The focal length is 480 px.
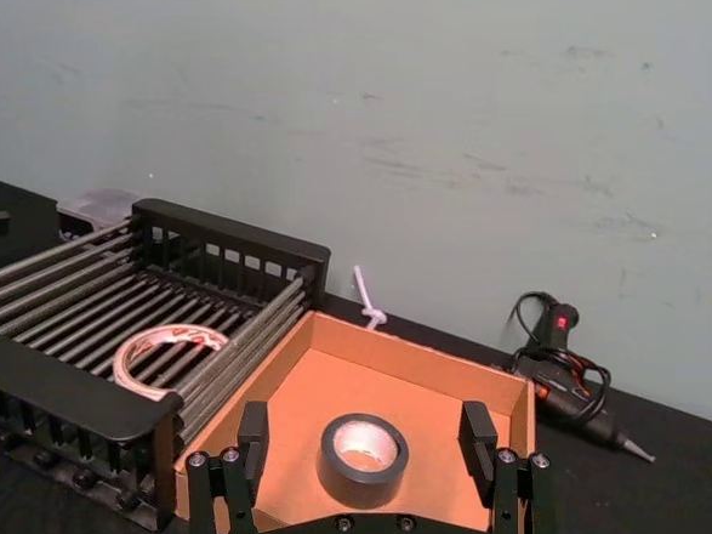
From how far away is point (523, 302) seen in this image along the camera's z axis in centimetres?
48.2

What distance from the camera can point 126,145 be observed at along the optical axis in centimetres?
59.8

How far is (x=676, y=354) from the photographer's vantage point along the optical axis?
449 mm

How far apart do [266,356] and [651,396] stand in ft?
1.25

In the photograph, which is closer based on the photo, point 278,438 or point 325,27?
point 278,438

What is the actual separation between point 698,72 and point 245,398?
0.42 m

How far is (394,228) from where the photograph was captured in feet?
1.65

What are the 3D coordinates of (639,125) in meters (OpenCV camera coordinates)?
(0.233, -0.116, 0.394)

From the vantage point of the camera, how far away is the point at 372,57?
1.472 ft

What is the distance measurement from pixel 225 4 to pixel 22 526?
1.555 feet

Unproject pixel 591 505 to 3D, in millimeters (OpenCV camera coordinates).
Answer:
(166, 169, 335)

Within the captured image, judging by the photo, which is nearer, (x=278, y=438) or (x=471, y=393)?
(x=278, y=438)

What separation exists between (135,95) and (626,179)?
536mm

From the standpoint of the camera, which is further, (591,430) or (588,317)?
(588,317)

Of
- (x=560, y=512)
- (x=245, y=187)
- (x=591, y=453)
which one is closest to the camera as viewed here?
(x=560, y=512)

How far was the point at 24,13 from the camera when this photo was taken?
588 millimetres

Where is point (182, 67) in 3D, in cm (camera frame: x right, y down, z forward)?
(-19.4, -22.3, 52.9)

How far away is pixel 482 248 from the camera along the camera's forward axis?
18.77 inches

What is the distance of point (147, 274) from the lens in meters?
0.50

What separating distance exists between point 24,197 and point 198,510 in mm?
708

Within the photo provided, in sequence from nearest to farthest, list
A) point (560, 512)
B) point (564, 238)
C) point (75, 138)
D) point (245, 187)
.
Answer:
point (560, 512) < point (564, 238) < point (245, 187) < point (75, 138)

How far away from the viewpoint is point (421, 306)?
523 mm

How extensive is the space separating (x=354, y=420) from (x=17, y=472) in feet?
0.71
